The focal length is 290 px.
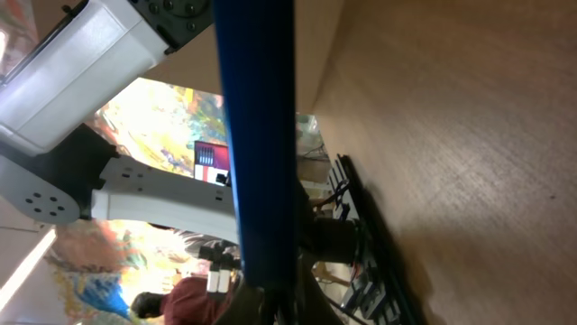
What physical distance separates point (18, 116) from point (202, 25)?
18.1 centimetres

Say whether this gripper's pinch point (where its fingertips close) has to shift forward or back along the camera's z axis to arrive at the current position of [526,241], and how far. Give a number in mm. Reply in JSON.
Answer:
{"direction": "forward", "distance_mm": 122}

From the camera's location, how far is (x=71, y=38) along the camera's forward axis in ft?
0.710

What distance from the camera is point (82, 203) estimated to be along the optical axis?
0.301 meters

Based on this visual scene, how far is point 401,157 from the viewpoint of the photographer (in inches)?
15.47

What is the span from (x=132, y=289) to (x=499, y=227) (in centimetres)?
406.9

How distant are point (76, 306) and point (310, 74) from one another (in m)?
4.214

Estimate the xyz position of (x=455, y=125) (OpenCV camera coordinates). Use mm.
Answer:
(178, -39, 306)

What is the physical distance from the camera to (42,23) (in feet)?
2.460

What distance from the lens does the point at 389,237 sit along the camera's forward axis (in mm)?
391

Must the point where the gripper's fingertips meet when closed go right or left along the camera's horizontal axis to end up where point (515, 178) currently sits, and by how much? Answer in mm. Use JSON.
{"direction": "right", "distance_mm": 185}

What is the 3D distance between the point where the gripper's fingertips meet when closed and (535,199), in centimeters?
22.1

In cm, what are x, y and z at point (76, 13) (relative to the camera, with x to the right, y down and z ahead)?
(-15.4, -10.9, 21.3)

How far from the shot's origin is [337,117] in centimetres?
65.9

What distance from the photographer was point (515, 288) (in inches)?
8.67

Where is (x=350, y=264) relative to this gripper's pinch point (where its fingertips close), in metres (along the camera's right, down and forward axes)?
(0.091, 0.111, 0.319)

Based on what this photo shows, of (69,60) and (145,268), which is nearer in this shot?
(69,60)

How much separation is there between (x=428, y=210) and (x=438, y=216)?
0.056 ft

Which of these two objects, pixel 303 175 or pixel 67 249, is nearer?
pixel 303 175

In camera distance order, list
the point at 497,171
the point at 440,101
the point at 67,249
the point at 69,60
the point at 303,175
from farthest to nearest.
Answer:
the point at 67,249, the point at 303,175, the point at 440,101, the point at 497,171, the point at 69,60

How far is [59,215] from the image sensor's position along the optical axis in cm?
30.4

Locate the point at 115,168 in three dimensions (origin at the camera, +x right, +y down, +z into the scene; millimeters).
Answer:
(-193, 7, 331)

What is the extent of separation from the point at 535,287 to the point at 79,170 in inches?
16.22

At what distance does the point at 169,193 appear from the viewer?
0.336m

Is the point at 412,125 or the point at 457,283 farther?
the point at 412,125

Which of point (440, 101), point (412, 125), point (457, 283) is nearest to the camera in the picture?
point (457, 283)

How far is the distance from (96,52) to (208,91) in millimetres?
638
